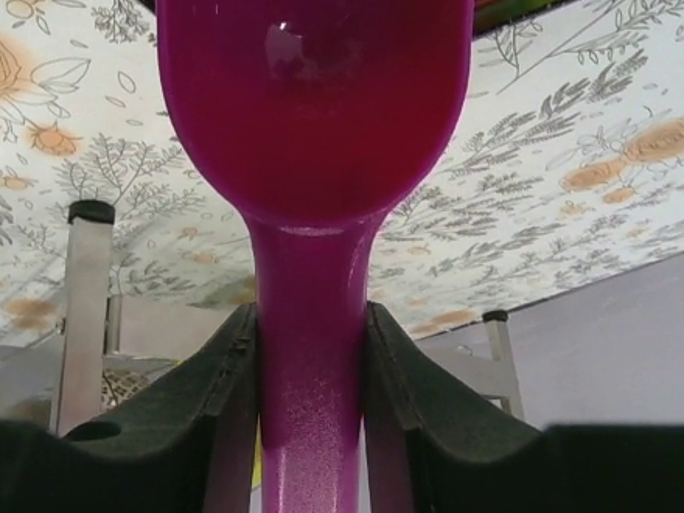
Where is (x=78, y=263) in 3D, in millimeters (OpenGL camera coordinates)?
(-132, -3, -300)

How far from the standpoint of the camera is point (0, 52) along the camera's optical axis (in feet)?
0.67

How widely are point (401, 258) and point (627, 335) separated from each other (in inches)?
9.47

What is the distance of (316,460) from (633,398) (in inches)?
18.53

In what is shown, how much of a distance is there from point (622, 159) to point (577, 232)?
0.09 meters

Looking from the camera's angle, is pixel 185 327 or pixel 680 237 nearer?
pixel 185 327

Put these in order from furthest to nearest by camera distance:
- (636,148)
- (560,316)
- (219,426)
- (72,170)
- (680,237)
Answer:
1. (560,316)
2. (680,237)
3. (636,148)
4. (72,170)
5. (219,426)

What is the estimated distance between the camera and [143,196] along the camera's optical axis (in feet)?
1.01

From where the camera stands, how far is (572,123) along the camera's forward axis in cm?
28.4

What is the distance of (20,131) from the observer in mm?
248

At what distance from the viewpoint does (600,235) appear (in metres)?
0.42

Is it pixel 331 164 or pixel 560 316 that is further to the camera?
pixel 560 316

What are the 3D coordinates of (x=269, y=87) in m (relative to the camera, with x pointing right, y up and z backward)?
(-0.011, 0.027, -0.095)

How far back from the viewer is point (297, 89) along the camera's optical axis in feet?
0.31

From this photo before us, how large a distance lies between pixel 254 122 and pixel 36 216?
267mm

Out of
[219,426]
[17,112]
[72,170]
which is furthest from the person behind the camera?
[72,170]

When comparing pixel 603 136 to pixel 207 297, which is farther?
pixel 207 297

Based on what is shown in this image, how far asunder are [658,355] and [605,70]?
0.34 m

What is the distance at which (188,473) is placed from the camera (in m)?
0.06

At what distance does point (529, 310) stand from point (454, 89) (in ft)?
1.78

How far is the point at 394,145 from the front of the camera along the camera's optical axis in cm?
10.1

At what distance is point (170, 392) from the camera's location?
8.8cm

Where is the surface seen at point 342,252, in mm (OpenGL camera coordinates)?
(0, 1, -111)
